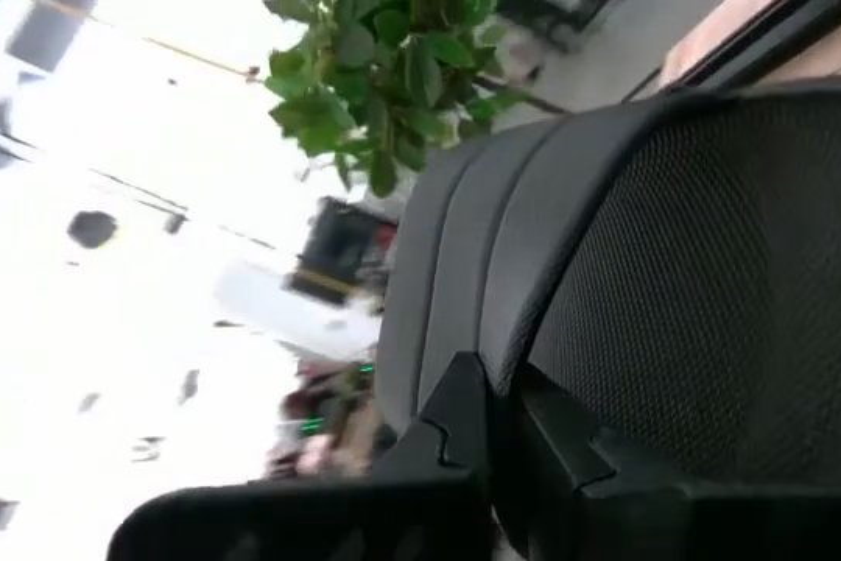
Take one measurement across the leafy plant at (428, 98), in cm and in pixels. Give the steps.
Actual size ≈ 18.2 cm
Edges: (281, 98), (522, 98)
Size in pixels = 522 − 281 = 241 px
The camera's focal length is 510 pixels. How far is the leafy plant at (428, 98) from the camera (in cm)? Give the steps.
Depth = focal length × actual size / size in pixels = 510 × 18.2 / 241 = 38.5 cm
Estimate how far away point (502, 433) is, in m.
0.086
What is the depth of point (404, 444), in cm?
6.7
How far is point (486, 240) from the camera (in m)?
0.110
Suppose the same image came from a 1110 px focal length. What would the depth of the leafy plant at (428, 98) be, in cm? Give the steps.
Depth = focal length × actual size / size in pixels = 1110 × 18.2 / 241 = 83.8 cm
